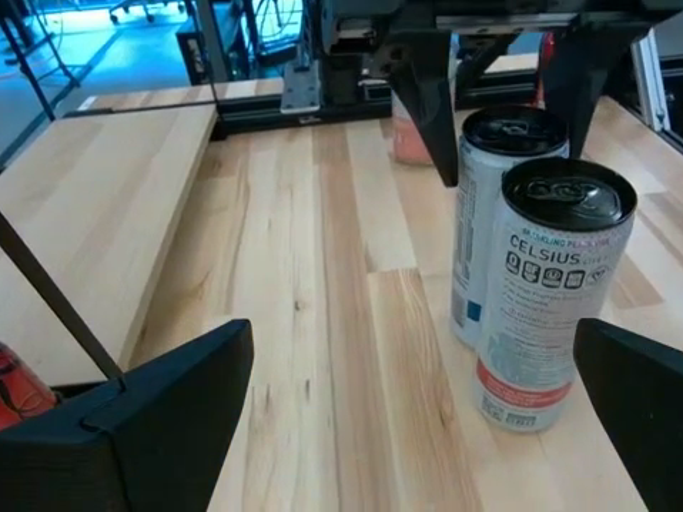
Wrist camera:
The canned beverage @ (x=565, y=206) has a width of 5.2 cm.
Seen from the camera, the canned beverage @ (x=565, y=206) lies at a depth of 19.8 cm.
